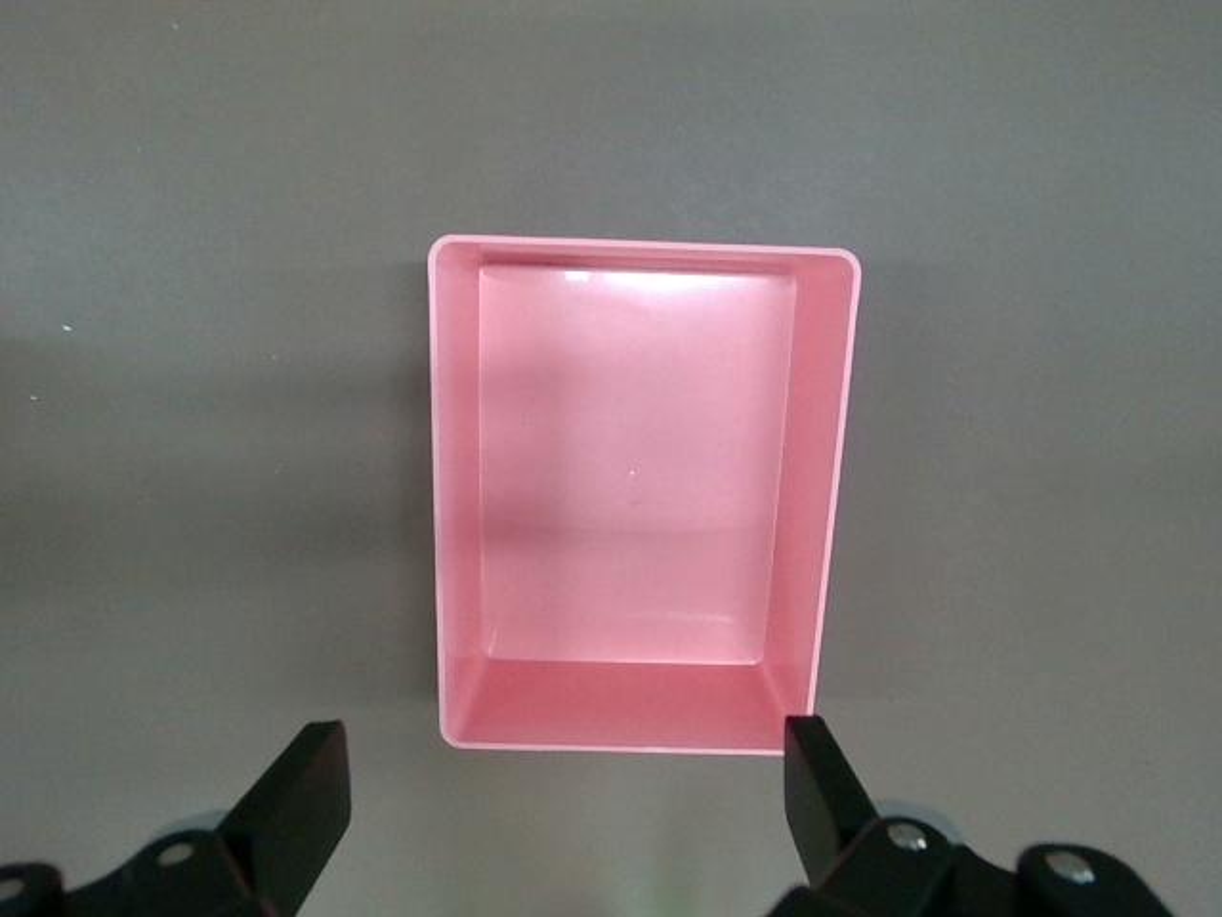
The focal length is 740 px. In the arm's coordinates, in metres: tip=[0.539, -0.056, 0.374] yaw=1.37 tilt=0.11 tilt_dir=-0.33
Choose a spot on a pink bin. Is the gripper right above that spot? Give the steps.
Pink bin: pixel (638, 396)
Spot straight below the gripper: (602, 428)
Offset right in the picture: about 0.026 m
Offset up in the picture: about 0.024 m
Picture right, in the arm's axes = (cos(yaw), sin(yaw)) = (cos(1.37), sin(1.37)) = (0.199, 0.980)
Picture up, in the arm's axes = (-sin(yaw), cos(yaw)) = (-0.980, 0.199)
Move = offset right * picture right + offset up * picture up = 0.026 * (0.199, 0.980) + 0.024 * (-0.980, 0.199) = (-0.018, 0.030) m
Goal = tip + move = (0.539, -0.056) + (-0.018, 0.030) = (0.521, -0.026) m
Distance to move = sqrt((-0.018)^2 + 0.030^2) = 0.035 m
Lined up (within 0.02 m)? 0.035 >= 0.02, so no
